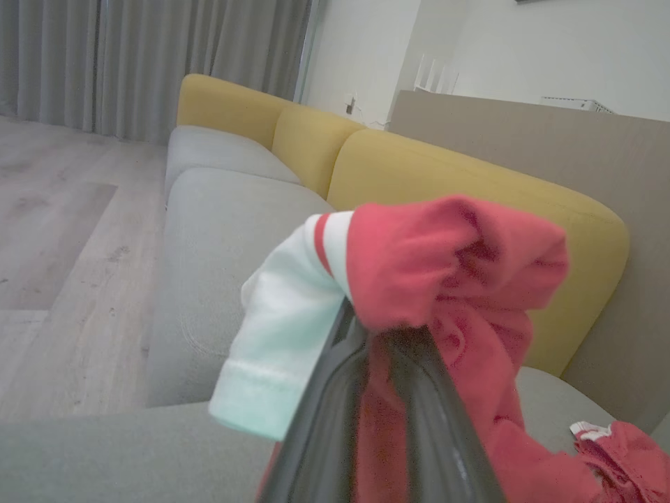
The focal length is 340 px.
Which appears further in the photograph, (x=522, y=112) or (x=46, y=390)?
(x=522, y=112)

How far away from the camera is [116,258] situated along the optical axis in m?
1.295

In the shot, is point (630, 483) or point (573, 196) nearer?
point (630, 483)

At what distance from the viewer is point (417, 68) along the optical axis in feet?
5.617

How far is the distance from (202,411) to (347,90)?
2.262 metres

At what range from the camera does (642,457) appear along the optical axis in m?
0.350

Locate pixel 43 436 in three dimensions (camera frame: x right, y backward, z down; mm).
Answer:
(-249, -302, 158)

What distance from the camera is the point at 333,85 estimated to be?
2.519m

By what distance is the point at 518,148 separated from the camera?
1017 mm

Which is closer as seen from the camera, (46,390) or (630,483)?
(630,483)

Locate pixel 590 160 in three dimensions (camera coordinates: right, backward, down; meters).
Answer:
(0.658, -0.806, -0.238)

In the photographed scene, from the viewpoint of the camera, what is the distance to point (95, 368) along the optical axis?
82.5 centimetres

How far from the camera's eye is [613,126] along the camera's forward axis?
75.9 centimetres

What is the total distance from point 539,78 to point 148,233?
1697 mm

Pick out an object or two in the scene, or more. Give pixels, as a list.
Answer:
- cloth (460, 265)

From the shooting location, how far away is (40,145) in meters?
2.297

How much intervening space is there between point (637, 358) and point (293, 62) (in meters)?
3.478

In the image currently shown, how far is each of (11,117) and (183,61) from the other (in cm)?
132.5
